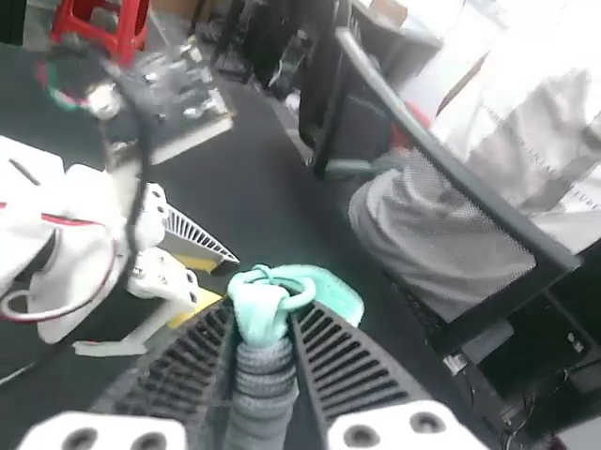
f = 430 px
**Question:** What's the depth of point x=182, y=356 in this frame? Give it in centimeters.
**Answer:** Roughly 9.0 centimeters from the viewpoint.

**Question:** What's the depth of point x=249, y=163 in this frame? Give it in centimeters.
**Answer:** Roughly 62.6 centimeters from the viewpoint.

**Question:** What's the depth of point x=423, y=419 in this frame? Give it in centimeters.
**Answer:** Roughly 7.7 centimeters from the viewpoint.

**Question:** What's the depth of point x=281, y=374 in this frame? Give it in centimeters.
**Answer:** Roughly 11.0 centimeters from the viewpoint.

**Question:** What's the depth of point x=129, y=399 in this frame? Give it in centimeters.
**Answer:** Roughly 7.9 centimeters from the viewpoint.

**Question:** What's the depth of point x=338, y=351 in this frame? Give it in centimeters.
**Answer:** Roughly 9.8 centimeters from the viewpoint.

